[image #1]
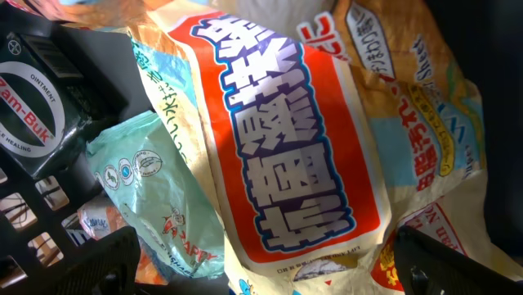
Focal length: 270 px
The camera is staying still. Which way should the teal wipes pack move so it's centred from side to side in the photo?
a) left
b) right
b) right
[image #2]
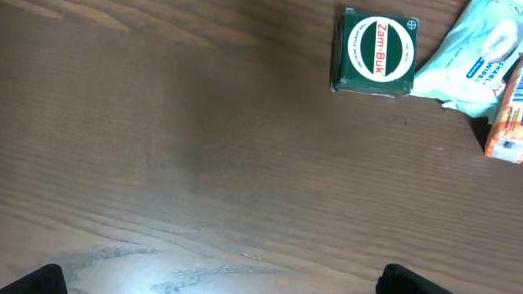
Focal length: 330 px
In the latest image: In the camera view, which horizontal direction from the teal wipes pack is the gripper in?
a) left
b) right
a) left
